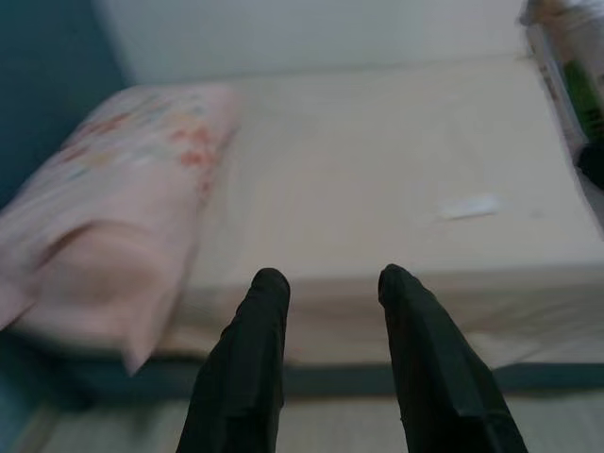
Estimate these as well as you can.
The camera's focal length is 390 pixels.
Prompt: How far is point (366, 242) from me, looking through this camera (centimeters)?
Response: Approximately 63.3 cm

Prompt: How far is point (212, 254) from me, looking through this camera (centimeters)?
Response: Approximately 64.2 cm

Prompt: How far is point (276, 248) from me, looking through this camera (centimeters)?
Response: Approximately 64.0 cm

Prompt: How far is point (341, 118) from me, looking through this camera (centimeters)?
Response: Approximately 93.8 cm

